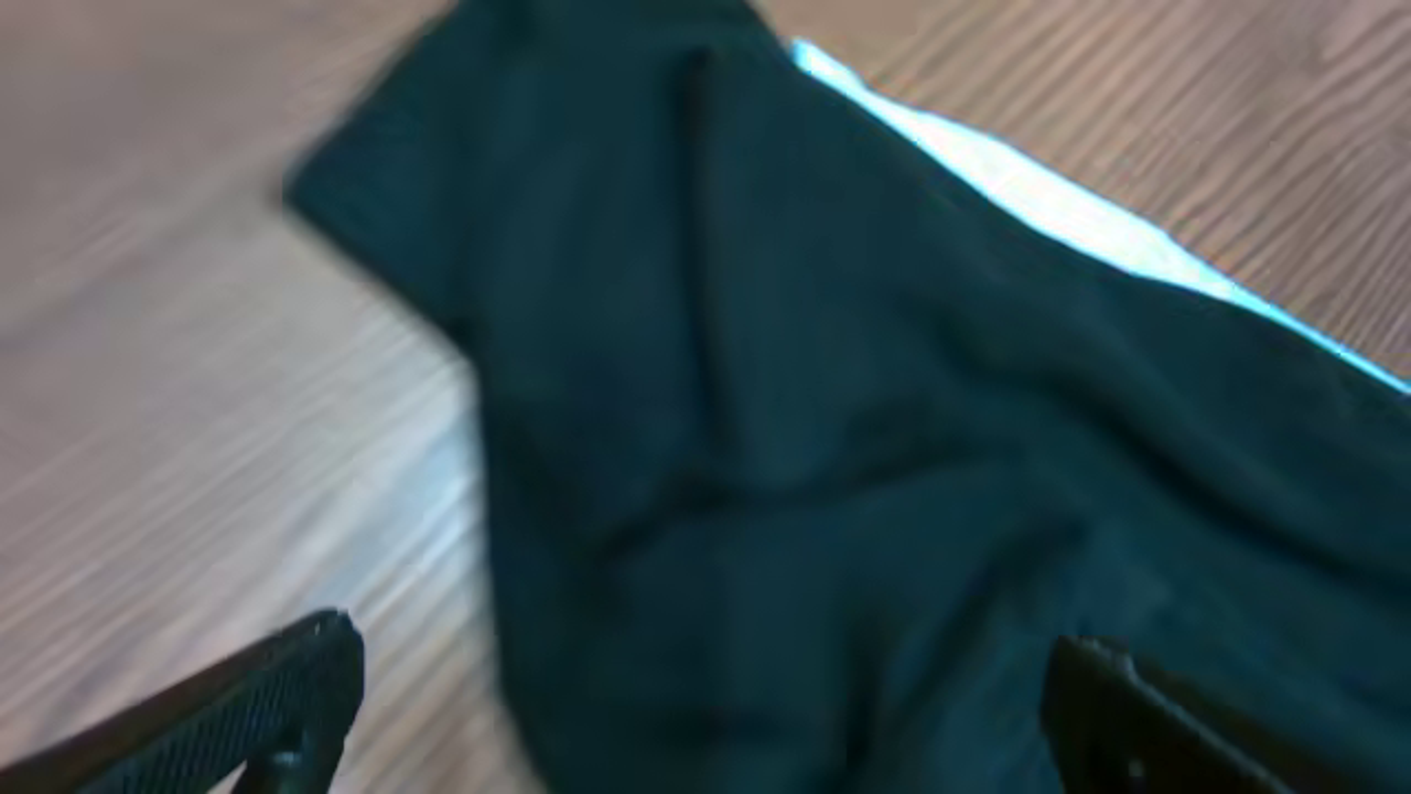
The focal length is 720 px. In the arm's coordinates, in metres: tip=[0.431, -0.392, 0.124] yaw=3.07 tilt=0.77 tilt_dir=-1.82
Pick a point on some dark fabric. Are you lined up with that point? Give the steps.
Dark fabric: at (889, 448)
Where the gripper would land if lowered straight down: (632, 632)
Error right in the picture ≈ 0.083 m
Error up in the picture ≈ 0.059 m
Picture right, in the arm's axes = (cos(yaw), sin(yaw)) = (cos(3.07), sin(3.07)) = (-0.997, 0.072)
Picture up, in the arm's axes = (-sin(yaw), cos(yaw)) = (-0.072, -0.997)
Move = error right × picture right + error up × picture up = 0.083 × (-0.997, 0.072) + 0.059 × (-0.072, -0.997) = (-0.087, -0.053) m
Target = tip + move = (0.431, -0.392) + (-0.087, -0.053) = (0.344, -0.445) m
Length of the move = √((-0.087)² + (-0.053)²) = 0.102 m
Lined up (within 0.02 m)? 0.102 ≥ 0.02, so no
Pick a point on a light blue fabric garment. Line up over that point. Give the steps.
Light blue fabric garment: at (1065, 210)
Where the gripper would land if lowered straight down: (632, 632)
Error right in the picture ≈ 0.162 m
Error up in the picture ≈ 0.159 m
Picture right, in the arm's axes = (cos(yaw), sin(yaw)) = (cos(3.07), sin(3.07)) = (-0.997, 0.072)
Picture up, in the arm's axes = (-sin(yaw), cos(yaw)) = (-0.072, -0.997)
Move = error right × picture right + error up × picture up = 0.162 × (-0.997, 0.072) + 0.159 × (-0.072, -0.997) = (-0.173, -0.147) m
Target = tip + move = (0.431, -0.392) + (-0.173, -0.147) = (0.258, -0.539) m
Length of the move = √((-0.173)² + (-0.147)²) = 0.227 m
Lined up before the move (within 0.02 m)? 0.227 ≥ 0.02, so no
